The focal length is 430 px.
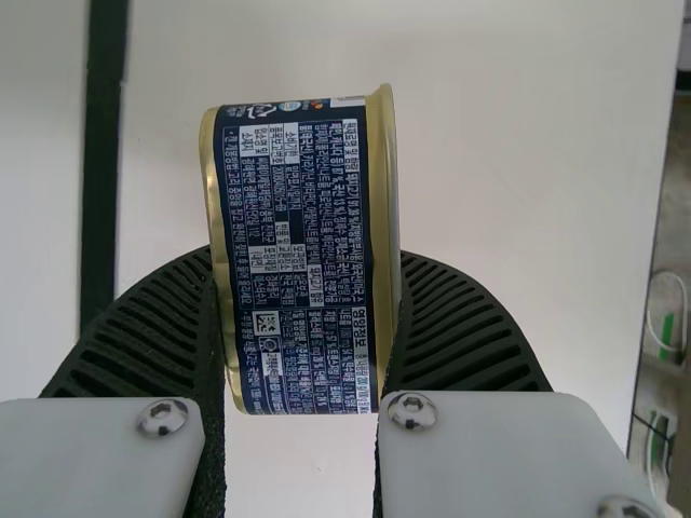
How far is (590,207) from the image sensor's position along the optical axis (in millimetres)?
251

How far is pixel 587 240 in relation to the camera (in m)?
0.25

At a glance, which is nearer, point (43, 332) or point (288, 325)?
point (288, 325)

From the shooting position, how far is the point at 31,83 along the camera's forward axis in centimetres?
21.1

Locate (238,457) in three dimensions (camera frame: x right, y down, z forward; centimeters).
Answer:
(-6.2, 11.3, 24.0)

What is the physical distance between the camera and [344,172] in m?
0.10

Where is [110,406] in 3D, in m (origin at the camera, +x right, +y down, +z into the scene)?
(-0.036, 0.022, 0.064)

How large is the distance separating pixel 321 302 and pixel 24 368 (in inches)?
8.17

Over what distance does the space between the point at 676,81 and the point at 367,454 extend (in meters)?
0.29

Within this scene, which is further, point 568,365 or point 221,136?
point 568,365

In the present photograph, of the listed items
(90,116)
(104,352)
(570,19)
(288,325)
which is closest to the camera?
(104,352)

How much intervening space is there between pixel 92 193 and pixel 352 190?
181mm

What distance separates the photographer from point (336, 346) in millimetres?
104

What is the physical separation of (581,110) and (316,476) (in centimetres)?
26.5

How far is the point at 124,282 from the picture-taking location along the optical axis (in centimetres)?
22.3

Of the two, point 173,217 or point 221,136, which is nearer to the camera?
point 221,136

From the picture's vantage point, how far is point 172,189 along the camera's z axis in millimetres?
222

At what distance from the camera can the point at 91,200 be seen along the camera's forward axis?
0.22 m

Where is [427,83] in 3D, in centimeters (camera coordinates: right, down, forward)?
(4.5, -9.7, 23.4)

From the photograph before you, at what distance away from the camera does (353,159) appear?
95 millimetres

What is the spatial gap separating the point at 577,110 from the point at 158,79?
234 mm

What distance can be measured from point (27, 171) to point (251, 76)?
12.4cm

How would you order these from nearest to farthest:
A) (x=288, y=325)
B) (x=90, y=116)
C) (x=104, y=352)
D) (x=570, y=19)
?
1. (x=104, y=352)
2. (x=288, y=325)
3. (x=90, y=116)
4. (x=570, y=19)
